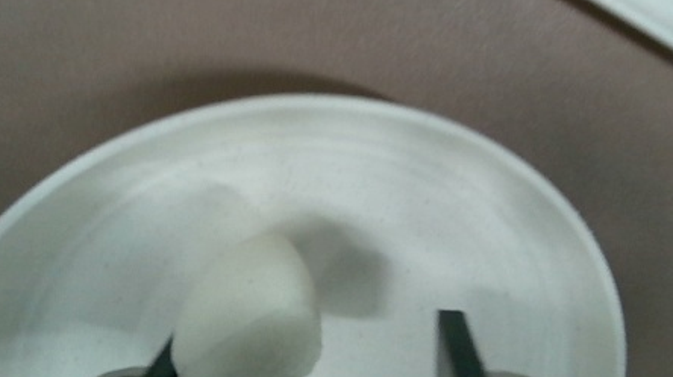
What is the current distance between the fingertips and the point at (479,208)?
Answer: I'd put it at 6.2 cm.
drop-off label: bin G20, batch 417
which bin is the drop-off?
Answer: Bin G20
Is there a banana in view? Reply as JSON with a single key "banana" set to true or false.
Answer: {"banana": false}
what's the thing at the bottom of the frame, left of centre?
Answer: It's a smooth, pale, rounded object that looks like an egg or a small bun.
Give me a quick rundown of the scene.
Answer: A pale round dish sits on a brownish surface, with a smooth whitish rounded item on it. Dark gripper tips poke in from the bottom edge, and the corner of something white shows at the top right. The image is a bit blurry.
